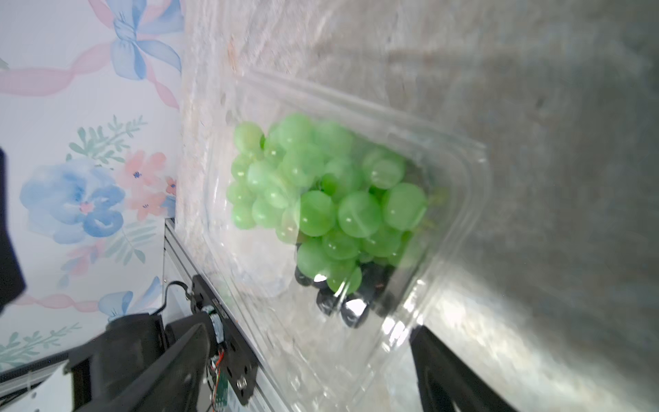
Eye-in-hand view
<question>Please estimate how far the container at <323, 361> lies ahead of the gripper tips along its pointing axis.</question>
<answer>0.060 m</answer>
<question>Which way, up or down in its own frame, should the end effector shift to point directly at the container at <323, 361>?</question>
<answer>down</answer>
